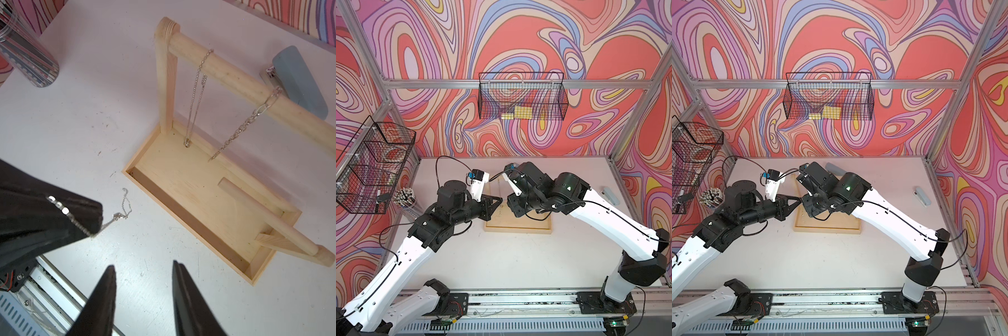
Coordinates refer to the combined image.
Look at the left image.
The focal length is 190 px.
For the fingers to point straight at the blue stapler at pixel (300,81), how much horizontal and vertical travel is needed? Right 28.9 cm, up 6.5 cm.
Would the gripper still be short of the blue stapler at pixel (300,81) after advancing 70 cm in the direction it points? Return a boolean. False
